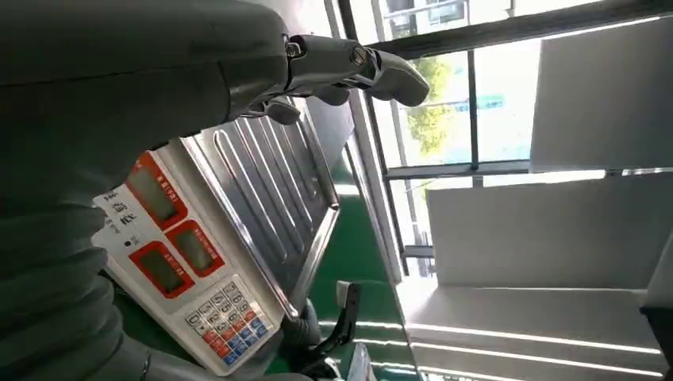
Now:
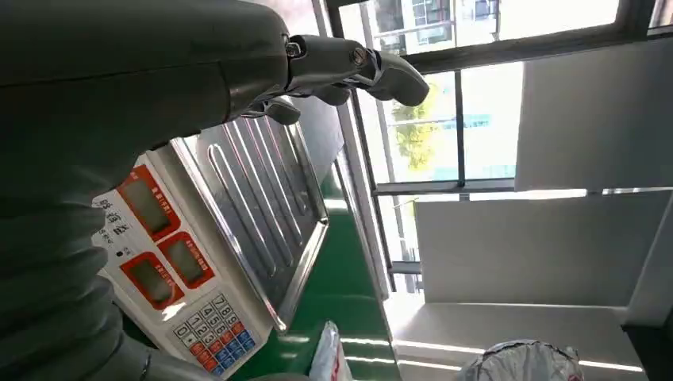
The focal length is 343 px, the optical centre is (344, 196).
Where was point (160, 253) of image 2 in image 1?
[169, 242]
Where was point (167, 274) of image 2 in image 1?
[176, 263]
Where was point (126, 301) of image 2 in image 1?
[136, 289]
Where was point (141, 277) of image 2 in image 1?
[150, 266]
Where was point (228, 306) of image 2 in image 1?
[240, 294]
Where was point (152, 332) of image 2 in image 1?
[164, 320]
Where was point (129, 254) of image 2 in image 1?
[138, 243]
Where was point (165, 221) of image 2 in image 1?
[172, 209]
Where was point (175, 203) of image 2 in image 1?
[182, 192]
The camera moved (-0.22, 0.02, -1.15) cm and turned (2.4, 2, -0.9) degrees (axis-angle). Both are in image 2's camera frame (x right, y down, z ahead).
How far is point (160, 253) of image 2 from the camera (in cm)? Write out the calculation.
In image 1: (169, 242)
Lens distortion: small
With the camera's turn undone = (169, 242) rotated by (-2.4, -2, 0.9) degrees = (152, 255)
Shift in x = 152 - 160 = -8 px, too small to triangulate
Depth by eye ≈ 35.9 cm
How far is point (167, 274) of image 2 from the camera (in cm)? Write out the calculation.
In image 1: (176, 263)
Lens distortion: small
With the camera's turn undone = (176, 263) rotated by (-2.4, -2, 0.9) degrees = (158, 277)
Shift in x = 158 - 167 = -9 px, too small to triangulate
Depth by eye ≈ 36.9 cm
